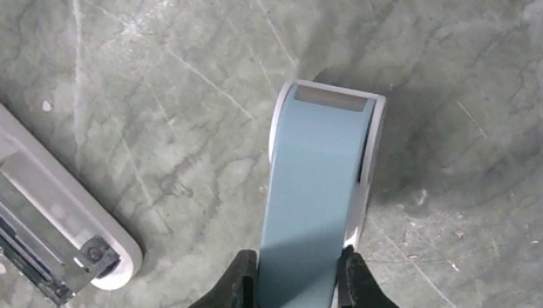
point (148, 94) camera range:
17.8 cm
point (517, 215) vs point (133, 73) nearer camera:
Point (517, 215)
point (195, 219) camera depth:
19.2 cm
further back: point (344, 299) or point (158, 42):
Point (158, 42)
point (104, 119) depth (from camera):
18.9 cm
